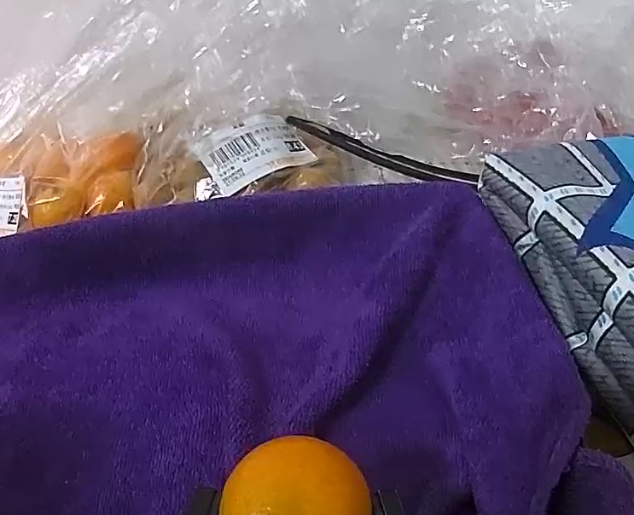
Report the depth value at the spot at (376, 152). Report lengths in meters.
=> about 0.253 meters
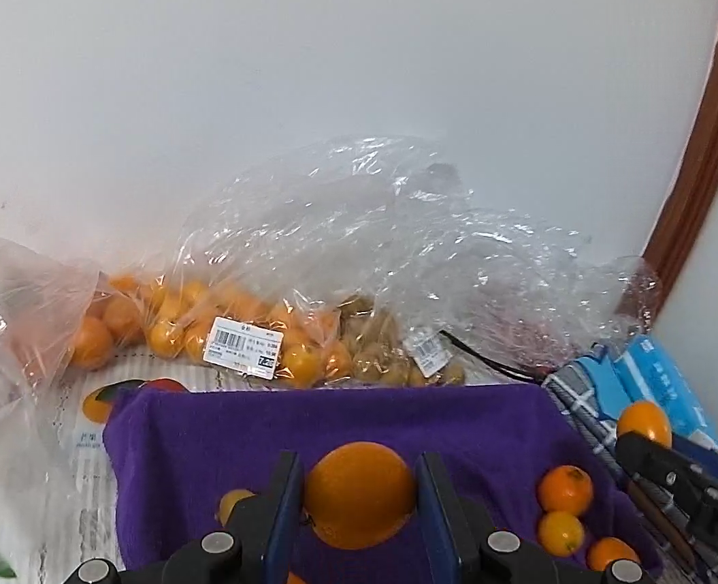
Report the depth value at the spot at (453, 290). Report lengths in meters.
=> about 0.416 meters
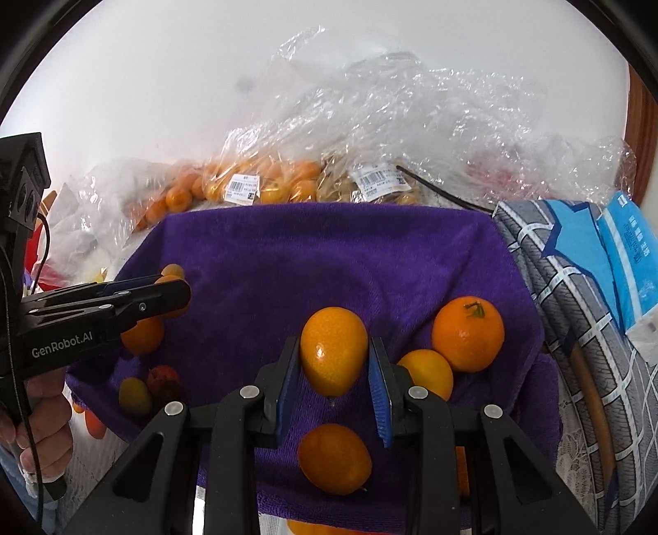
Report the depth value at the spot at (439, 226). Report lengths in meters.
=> about 0.183 meters
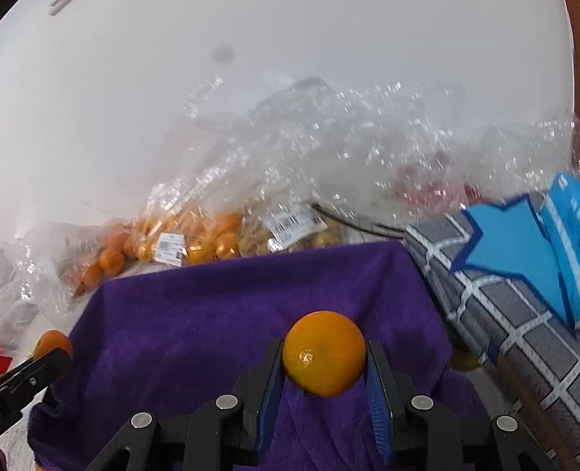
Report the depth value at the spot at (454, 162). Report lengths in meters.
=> about 0.291 meters
